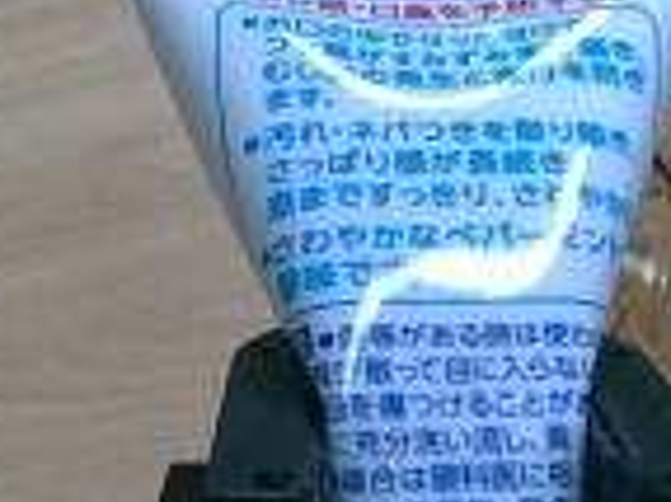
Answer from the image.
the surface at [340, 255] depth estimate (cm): 8.6
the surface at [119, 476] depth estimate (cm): 25.8
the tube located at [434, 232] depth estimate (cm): 8.6
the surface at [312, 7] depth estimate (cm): 9.3
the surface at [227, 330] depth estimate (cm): 28.9
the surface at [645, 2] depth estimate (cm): 9.6
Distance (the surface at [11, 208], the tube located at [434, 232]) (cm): 24.4
